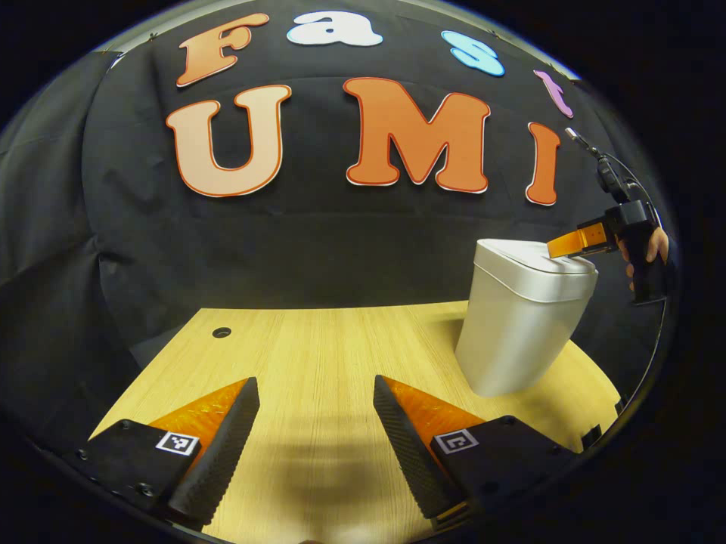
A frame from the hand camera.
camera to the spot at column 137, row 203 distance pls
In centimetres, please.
~34.6cm
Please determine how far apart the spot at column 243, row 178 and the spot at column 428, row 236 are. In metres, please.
~0.449m
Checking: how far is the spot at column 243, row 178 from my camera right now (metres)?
~0.424m
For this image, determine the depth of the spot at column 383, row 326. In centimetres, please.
~61.8cm
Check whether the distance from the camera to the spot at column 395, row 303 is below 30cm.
No
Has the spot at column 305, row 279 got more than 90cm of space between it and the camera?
No
